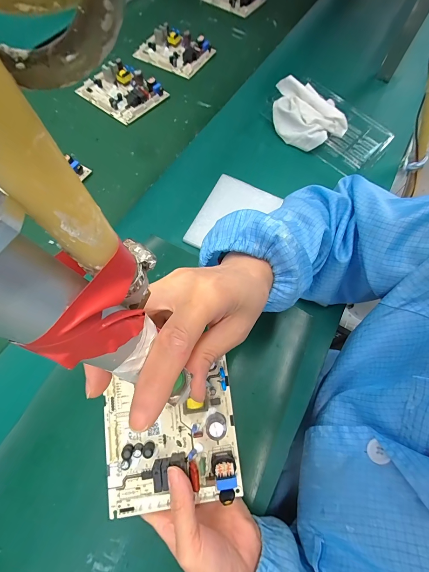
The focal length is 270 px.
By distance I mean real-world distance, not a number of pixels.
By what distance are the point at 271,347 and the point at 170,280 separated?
226mm

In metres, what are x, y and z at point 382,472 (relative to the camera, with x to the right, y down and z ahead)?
(0.129, 0.143, 0.203)

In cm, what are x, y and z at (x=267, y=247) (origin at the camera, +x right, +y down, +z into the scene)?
(4.2, -3.1, 21.4)

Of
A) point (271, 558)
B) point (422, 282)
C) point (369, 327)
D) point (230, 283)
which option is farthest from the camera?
point (369, 327)

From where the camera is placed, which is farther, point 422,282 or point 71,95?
point 71,95

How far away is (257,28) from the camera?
2.574 ft

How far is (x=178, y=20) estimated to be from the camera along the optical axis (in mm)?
676

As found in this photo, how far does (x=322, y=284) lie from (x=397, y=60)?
0.55 m

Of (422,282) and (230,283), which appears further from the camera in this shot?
(422,282)

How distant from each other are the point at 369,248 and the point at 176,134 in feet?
1.36

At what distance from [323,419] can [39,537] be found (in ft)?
0.98

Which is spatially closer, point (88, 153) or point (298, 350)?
point (298, 350)

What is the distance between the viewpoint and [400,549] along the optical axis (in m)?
0.16

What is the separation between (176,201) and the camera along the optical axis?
16.91 inches

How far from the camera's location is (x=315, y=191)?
0.33 metres

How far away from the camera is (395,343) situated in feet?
0.85

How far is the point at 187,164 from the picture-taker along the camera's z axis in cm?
45.1

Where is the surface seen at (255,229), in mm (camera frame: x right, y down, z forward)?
(34, -46, 220)

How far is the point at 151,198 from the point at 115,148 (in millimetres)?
149

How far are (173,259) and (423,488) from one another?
333 millimetres

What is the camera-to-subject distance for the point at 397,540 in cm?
16.6

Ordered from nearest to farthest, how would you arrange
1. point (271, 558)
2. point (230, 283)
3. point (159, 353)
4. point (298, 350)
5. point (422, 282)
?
point (159, 353), point (230, 283), point (271, 558), point (422, 282), point (298, 350)

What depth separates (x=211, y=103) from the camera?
21.31 inches
